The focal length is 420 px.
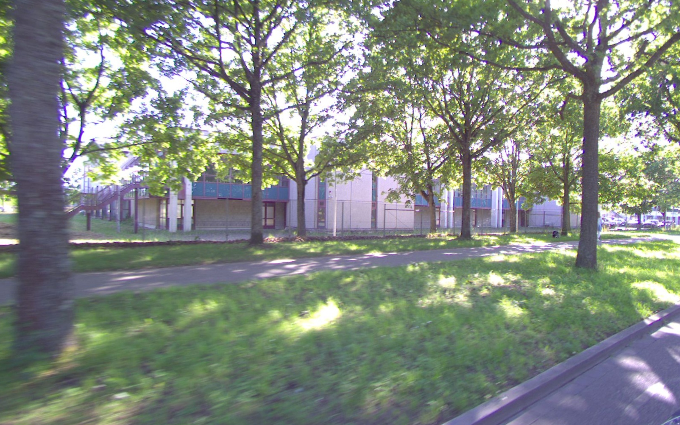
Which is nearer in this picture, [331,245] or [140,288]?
[140,288]

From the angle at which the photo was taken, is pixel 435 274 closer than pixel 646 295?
No

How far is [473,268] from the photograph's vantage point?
10387 mm

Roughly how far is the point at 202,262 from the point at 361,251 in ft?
17.0

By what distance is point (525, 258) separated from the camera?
1267 centimetres

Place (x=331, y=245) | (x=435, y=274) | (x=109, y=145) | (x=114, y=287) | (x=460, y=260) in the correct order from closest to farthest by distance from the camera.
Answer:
(x=114, y=287)
(x=435, y=274)
(x=460, y=260)
(x=331, y=245)
(x=109, y=145)

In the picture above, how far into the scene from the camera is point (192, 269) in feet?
29.3

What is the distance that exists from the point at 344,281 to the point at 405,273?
5.69 ft

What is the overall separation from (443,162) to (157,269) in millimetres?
20757

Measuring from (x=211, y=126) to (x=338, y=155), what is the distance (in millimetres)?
6713

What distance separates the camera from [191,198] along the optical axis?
33305 millimetres

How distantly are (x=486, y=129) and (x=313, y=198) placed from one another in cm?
1648

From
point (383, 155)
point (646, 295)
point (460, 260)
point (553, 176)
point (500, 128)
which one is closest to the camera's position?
point (646, 295)

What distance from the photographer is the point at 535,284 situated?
869cm

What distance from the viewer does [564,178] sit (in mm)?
29749

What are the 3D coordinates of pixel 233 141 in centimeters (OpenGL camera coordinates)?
(-476, 307, -1879)

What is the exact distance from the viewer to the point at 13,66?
325 centimetres

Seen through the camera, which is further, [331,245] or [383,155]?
[383,155]

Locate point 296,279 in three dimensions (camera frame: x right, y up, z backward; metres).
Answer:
(-0.80, -1.18, -7.72)

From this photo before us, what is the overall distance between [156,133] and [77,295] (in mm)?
12392

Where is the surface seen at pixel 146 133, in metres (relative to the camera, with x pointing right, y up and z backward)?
(-7.58, 2.96, -16.47)

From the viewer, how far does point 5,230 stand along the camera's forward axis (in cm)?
2256

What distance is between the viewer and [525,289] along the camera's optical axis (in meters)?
8.22
